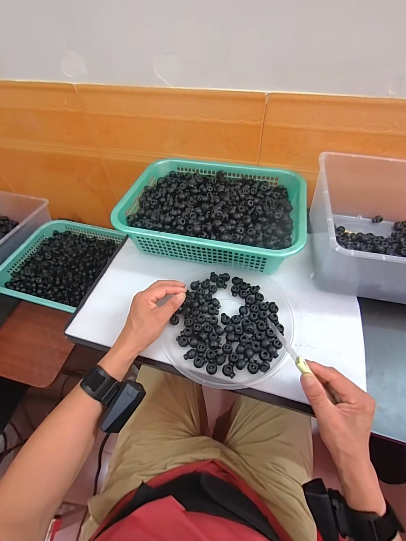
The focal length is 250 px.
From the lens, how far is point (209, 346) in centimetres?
42.5

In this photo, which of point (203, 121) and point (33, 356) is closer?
point (203, 121)

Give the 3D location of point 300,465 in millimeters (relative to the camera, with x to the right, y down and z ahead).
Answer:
(179, 357, 455)

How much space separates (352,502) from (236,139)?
26.32 inches

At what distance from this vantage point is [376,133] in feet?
1.664

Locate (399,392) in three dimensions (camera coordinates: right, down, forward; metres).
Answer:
(0.309, 0.191, 0.390)

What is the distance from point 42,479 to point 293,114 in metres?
0.725

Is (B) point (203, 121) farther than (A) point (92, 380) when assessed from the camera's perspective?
Yes

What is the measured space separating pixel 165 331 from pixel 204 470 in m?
0.247

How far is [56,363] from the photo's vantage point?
0.640 metres

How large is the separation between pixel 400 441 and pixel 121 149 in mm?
843

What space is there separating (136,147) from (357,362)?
2.333ft

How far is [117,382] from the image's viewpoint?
378 mm

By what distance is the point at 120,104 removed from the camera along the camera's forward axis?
586 millimetres

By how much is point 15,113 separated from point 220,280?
80.4 cm

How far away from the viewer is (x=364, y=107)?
1.566 feet

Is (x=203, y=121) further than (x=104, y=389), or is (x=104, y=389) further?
(x=203, y=121)

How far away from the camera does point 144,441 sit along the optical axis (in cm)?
47.8

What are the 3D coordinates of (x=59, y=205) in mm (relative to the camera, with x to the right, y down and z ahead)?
(-561, -253, 969)

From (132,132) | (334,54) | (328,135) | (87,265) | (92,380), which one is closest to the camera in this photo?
(92,380)

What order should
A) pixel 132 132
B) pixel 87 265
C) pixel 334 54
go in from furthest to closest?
pixel 87 265
pixel 132 132
pixel 334 54

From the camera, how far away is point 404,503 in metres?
1.066

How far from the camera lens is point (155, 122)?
0.613m
